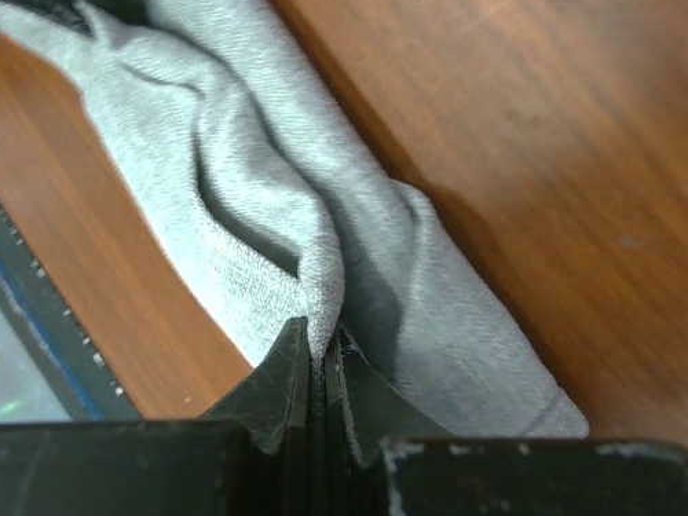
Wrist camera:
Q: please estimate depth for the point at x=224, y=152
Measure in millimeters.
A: 148mm
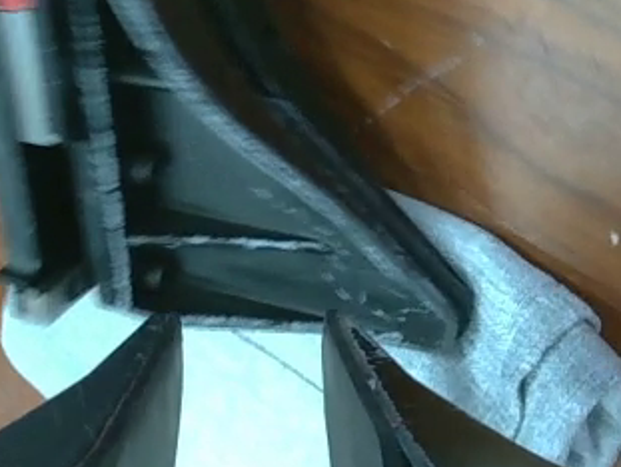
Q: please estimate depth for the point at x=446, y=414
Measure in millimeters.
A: 95mm
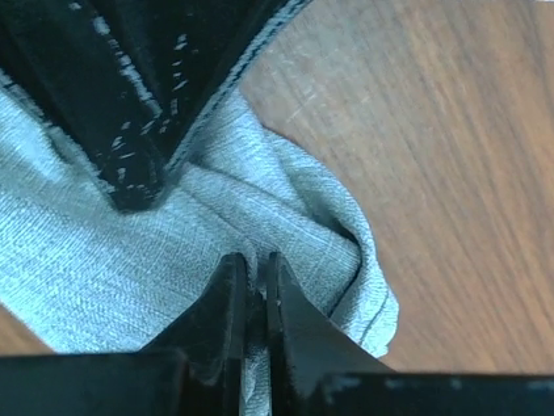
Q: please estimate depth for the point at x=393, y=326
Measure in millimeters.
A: 176mm
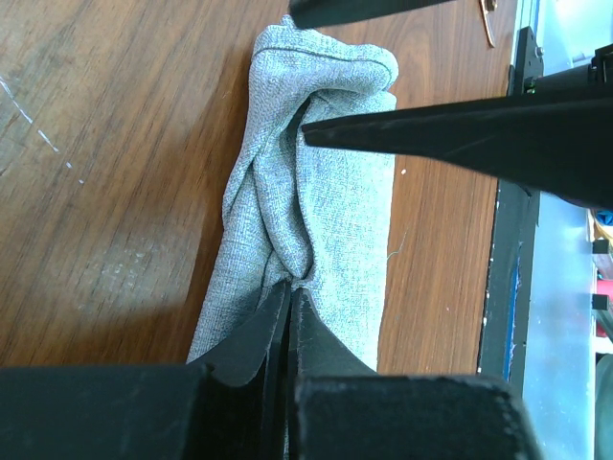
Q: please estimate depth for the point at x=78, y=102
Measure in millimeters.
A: 107mm
